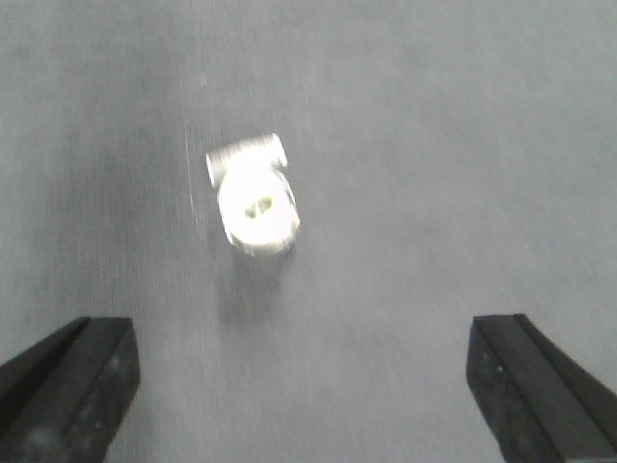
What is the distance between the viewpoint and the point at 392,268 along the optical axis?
1.028ft

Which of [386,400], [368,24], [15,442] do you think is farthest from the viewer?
[368,24]

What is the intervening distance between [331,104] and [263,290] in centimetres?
13.4

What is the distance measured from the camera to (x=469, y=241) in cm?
31.6

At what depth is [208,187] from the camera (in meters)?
0.321

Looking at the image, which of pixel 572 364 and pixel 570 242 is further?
pixel 570 242

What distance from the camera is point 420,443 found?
0.295 metres

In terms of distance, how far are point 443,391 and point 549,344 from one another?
0.226 meters

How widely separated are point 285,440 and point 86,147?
231mm

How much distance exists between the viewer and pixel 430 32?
1.099 ft

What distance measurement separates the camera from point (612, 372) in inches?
11.85

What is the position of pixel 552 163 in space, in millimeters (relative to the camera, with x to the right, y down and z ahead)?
(171, -32, 322)

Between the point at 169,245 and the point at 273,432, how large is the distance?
5.33 inches

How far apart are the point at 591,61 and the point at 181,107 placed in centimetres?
28.4

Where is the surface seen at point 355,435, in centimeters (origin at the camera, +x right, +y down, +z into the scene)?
(3.6, 13.9, 29.6)

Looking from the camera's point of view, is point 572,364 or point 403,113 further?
point 403,113

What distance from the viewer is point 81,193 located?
0.321 m

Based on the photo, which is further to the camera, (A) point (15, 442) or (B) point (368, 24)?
(B) point (368, 24)

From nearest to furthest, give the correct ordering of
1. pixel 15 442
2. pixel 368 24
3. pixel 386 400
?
pixel 15 442 → pixel 386 400 → pixel 368 24

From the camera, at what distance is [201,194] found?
0.320m

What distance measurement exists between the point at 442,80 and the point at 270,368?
8.88 inches

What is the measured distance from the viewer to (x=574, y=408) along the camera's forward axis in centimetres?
7.9

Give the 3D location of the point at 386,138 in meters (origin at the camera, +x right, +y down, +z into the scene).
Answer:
(0.061, -0.049, 0.325)
